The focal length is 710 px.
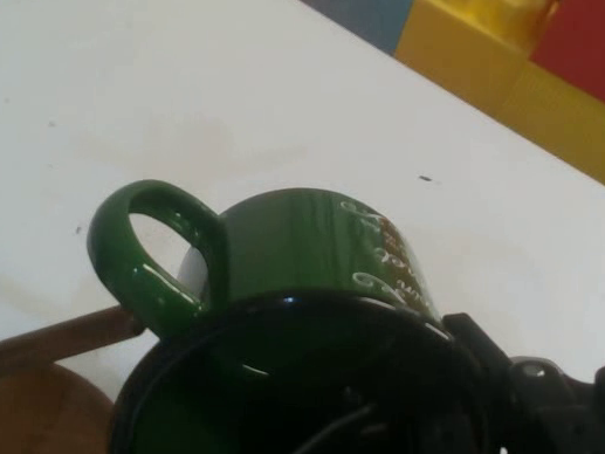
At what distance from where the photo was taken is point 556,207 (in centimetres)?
48.7

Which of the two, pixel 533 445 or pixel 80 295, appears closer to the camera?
pixel 533 445

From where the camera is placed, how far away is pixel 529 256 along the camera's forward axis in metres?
0.452

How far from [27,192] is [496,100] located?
569mm

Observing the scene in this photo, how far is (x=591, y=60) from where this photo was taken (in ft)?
2.385

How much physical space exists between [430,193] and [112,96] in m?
0.216

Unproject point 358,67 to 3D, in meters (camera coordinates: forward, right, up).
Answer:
(0.539, 0.043, 0.122)

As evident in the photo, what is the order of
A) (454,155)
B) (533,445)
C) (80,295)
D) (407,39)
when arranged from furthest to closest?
(407,39)
(454,155)
(80,295)
(533,445)

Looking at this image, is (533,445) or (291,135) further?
(291,135)

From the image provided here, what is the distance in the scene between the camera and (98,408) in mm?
322

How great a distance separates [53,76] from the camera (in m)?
0.461

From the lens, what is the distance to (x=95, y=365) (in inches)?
13.58

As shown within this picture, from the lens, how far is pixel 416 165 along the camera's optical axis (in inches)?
19.02

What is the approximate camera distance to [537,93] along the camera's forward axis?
77.9 centimetres

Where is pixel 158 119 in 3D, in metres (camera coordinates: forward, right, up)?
(0.457, -0.092, 0.069)

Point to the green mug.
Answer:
(308, 248)

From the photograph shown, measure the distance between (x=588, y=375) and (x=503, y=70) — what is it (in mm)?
464

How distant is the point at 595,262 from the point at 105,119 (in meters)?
0.327
